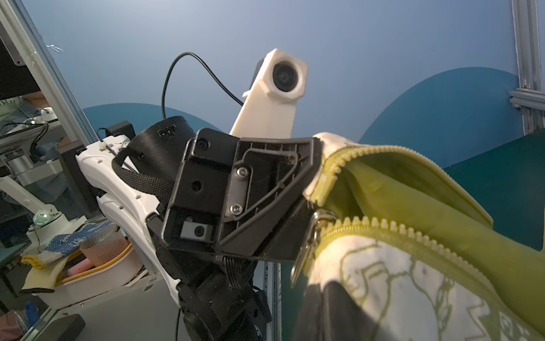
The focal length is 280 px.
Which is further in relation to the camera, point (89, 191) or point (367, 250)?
point (89, 191)

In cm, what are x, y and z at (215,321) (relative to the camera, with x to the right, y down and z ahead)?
(-6.4, 16.6, 37.5)

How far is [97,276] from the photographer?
0.748 meters

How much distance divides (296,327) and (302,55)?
0.604m

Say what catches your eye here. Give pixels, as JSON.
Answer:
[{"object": "metal zipper slider", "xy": [315, 228]}]

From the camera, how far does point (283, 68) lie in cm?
20.8

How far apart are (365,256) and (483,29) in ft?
2.464

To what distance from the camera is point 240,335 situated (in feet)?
1.370

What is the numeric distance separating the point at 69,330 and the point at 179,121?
597 mm

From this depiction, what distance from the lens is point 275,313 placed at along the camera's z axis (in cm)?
49.8

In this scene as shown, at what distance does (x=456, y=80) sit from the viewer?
0.616 m

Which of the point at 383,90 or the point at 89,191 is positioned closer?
the point at 89,191

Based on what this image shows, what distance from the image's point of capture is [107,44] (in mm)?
615

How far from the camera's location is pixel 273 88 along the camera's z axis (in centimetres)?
20.9

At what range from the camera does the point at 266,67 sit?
8.11 inches

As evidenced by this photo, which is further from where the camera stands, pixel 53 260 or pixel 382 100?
pixel 53 260

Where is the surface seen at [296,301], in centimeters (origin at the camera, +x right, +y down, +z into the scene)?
(4.6, 20.2, 49.7)

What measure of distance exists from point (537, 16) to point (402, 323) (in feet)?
2.631
